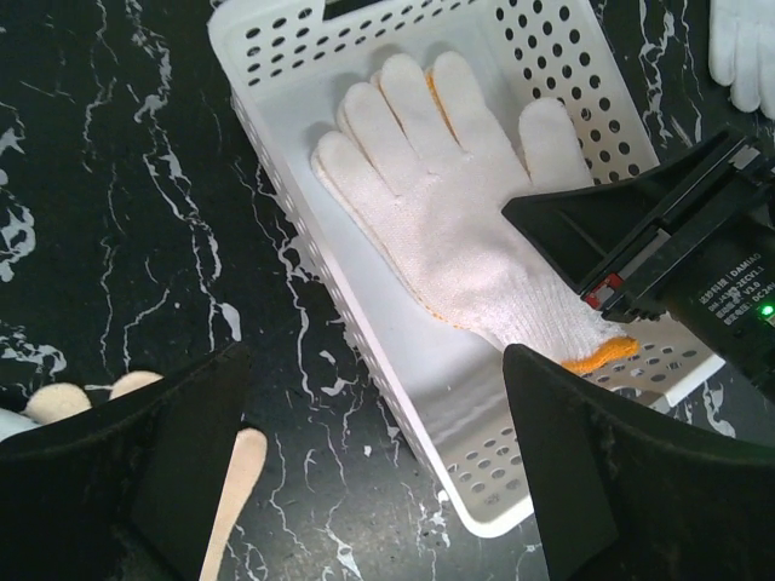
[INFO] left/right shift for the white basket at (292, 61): Left 5.2cm
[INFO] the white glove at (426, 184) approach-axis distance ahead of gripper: 17.2cm
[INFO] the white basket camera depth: 27.8cm
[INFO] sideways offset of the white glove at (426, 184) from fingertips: Right 3.1cm
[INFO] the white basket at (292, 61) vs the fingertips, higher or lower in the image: Higher
